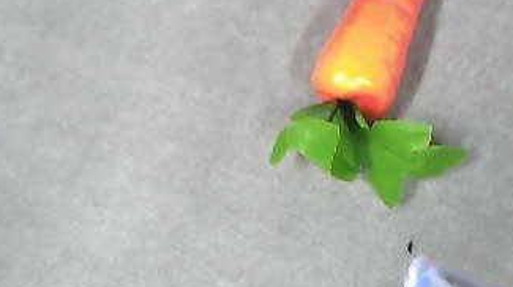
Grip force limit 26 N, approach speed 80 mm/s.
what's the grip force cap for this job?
The grip force limit is 26 N.
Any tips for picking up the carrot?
Grip it across the orange body rather than by the leaves, which could bend or pull off.
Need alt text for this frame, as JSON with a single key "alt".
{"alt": "Orange carrot with green leaves on a grey surface, partly out of frame at the top"}
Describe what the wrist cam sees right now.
An orange carrot, likely artificial, with green leaves lies on a plain grey surface and is cut off by the top edge of the frame. Part of a pale blue and white object pokes in at the bottom right, with a tiny dark speck just above it. The rest of the surface is empty.
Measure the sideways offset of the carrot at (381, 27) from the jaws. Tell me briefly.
Approximately 9.8 cm to the right.
